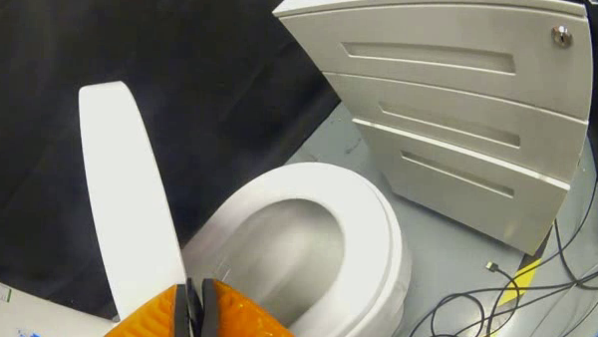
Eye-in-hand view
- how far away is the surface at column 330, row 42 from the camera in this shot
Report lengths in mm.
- 431 millimetres
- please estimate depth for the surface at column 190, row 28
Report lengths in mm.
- 882 millimetres
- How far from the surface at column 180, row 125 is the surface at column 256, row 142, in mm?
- 304 millimetres
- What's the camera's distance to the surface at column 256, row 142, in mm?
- 1179 millimetres
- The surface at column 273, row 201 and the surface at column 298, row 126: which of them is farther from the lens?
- the surface at column 298, row 126
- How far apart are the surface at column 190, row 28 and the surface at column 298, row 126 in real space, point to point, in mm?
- 592 millimetres
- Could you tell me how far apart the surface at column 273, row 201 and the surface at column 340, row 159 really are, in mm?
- 621 millimetres
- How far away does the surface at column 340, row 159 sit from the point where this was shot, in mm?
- 1109 millimetres
